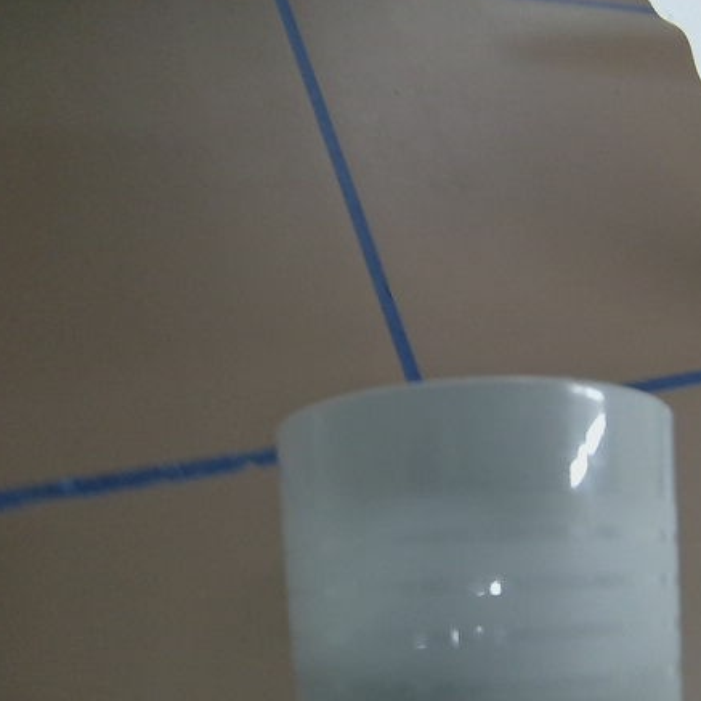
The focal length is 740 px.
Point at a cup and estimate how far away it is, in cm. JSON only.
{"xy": [478, 525], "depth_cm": 10.4}
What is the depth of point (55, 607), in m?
0.308
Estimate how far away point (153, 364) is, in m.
0.374
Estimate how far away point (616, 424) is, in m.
0.112
